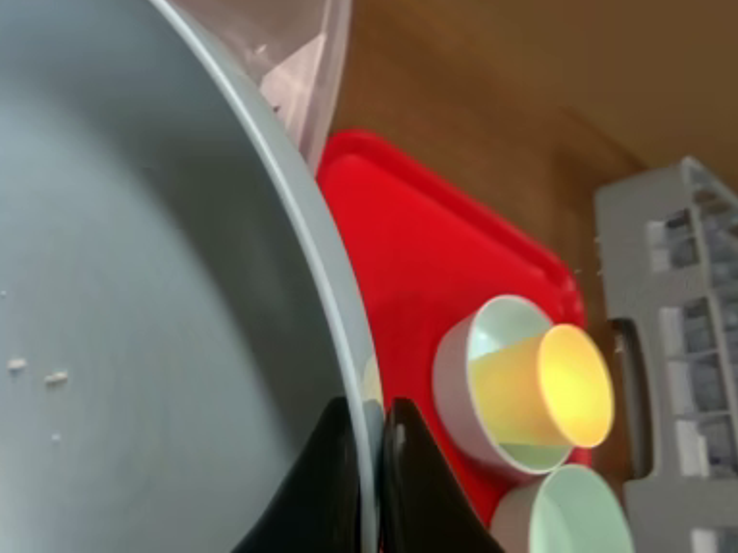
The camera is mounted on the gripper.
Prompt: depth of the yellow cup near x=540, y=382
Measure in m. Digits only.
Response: 0.382

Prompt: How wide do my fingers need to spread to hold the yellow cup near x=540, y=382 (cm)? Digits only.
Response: 6.6

